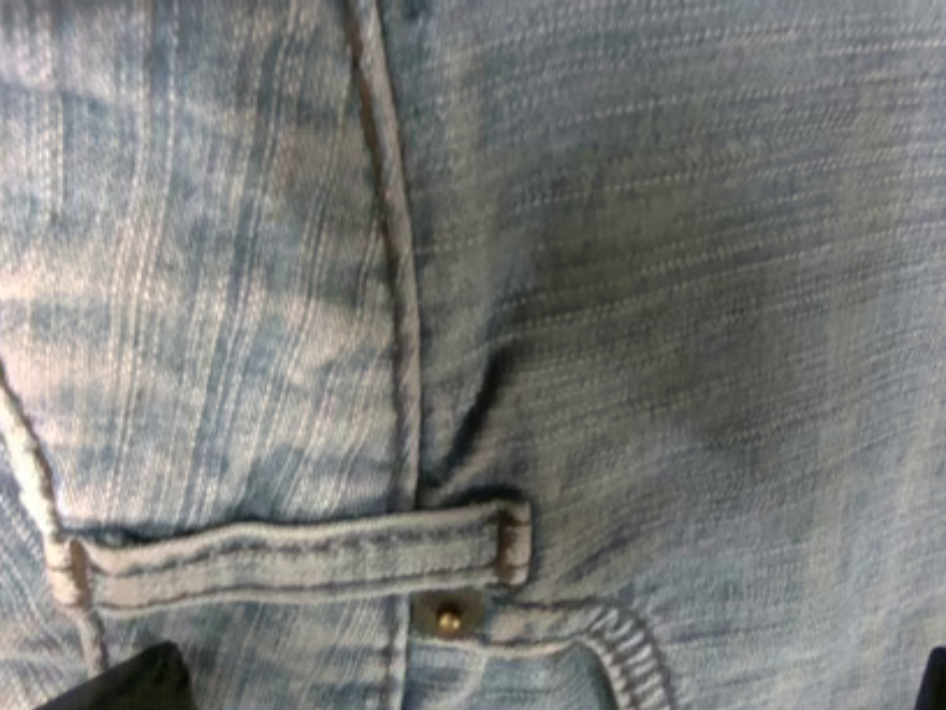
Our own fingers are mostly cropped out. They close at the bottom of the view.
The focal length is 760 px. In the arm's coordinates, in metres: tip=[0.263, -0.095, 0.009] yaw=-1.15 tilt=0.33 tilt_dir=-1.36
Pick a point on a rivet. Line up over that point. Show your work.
Rivet: at (446, 618)
Where the gripper would land: (507, 576)
Offset right in the picture ≈ -0.010 m
Offset up in the picture ≈ -0.006 m
Picture right, in the arm's axes = (cos(yaw), sin(yaw)) = (cos(-1.15), sin(-1.15)) = (0.408, -0.913)
Picture up, in the arm's axes = (-sin(yaw), cos(yaw)) = (0.913, 0.408)
Move = offset right · picture right + offset up · picture up = -0.010 · (0.408, -0.913) + (-0.006) · (0.913, 0.408) = (-0.010, 0.007) m
New position = tip + move = (0.263, -0.095) + (-0.010, 0.007) = (0.253, -0.088) m
Length of the move = √((-0.010)² + 0.007²) = 0.012 m
Lined up before the move (within 0.02 m)? 0.012 < 0.02, so yes
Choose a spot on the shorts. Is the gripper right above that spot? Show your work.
Shorts: at (747, 349)
Where the gripper would land: (507, 576)
Offset right in the picture ≈ 0.035 m
Offset up in the picture ≈ 0.032 m
Picture right, in the arm's axes = (cos(yaw), sin(yaw)) = (cos(-1.15), sin(-1.15)) = (0.408, -0.913)
Picture up, in the arm's axes = (-sin(yaw), cos(yaw)) = (0.913, 0.408)
Move = offset right · picture right + offset up · picture up = 0.035 · (0.408, -0.913) + 0.032 · (0.913, 0.408) = (0.043, -0.019) m
New position = tip + move = (0.263, -0.095) + (0.043, -0.019) = (0.306, -0.114) m
Length of the move = √(0.043² + (-0.019)²) = 0.047 m
Lined up (within 0.02 m)? 0.047 ≥ 0.02, so no
